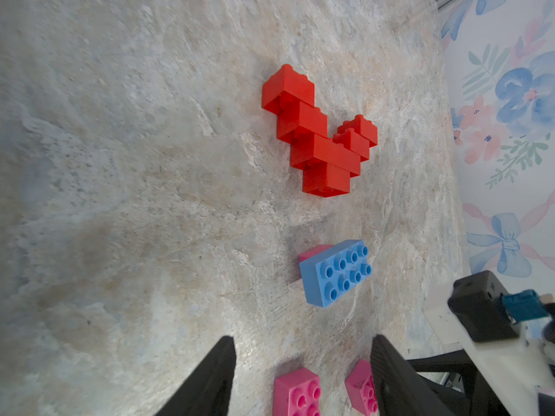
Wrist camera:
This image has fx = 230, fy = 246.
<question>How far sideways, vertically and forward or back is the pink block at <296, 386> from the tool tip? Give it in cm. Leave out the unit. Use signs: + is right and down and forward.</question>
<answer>[-0.6, +9.7, +3.6]</answer>
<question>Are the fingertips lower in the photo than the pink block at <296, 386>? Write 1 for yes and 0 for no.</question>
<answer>0</answer>
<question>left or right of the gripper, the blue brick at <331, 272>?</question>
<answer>right</answer>
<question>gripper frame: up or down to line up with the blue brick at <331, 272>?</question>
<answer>down</answer>
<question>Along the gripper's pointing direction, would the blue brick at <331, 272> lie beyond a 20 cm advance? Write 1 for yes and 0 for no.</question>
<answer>0</answer>
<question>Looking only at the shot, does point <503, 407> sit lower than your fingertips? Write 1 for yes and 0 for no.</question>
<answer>1</answer>
